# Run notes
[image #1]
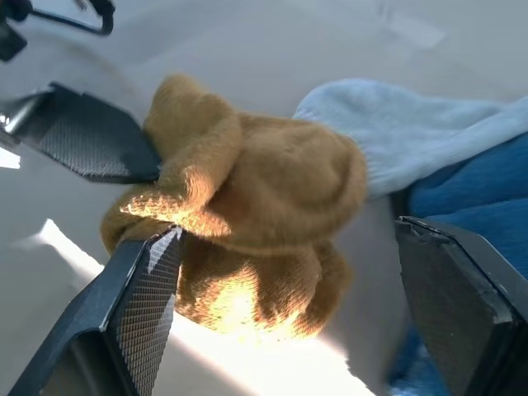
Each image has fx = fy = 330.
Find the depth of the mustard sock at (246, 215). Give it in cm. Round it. 9 cm
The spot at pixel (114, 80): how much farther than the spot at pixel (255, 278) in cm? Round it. 11 cm
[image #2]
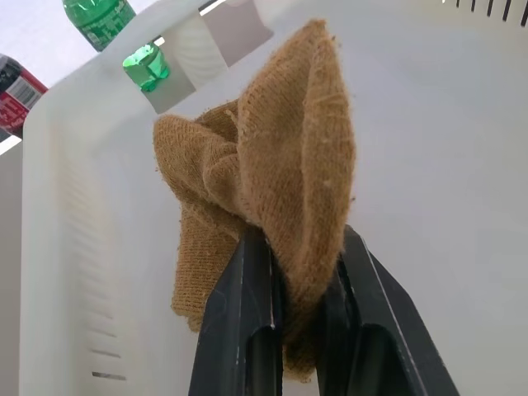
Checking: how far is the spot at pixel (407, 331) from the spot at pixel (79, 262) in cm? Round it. 14 cm
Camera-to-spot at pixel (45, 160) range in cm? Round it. 17 cm
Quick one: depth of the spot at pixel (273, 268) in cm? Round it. 7 cm
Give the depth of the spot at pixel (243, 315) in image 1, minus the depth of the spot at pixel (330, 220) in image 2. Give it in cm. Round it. 5 cm
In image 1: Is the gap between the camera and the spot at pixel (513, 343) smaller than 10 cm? yes
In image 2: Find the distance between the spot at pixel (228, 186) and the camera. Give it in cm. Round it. 8 cm
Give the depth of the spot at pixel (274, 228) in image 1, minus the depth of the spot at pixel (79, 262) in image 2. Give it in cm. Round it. -6 cm
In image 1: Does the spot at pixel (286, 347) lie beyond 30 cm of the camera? no
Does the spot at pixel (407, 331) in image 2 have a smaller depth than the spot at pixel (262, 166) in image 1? yes
